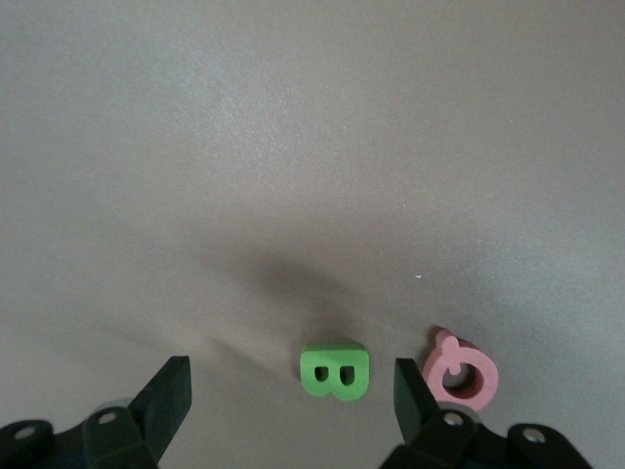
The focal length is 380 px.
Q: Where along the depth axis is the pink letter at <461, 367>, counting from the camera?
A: 178 millimetres
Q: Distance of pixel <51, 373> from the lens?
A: 182 millimetres
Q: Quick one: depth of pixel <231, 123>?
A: 165 millimetres
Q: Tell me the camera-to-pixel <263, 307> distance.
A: 176 millimetres
